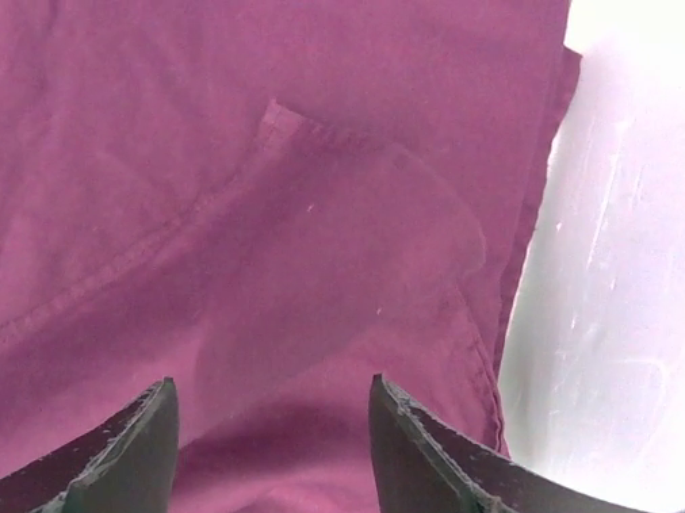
Question: distance left right from fingers to the purple cloth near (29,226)? (Unit: inches)
Answer: 3.8 to the left

Question: What is the forward (approach-axis) distance from the jaw tips to the purple cloth? (Unit: inches) Digits only.
Answer: 3.6

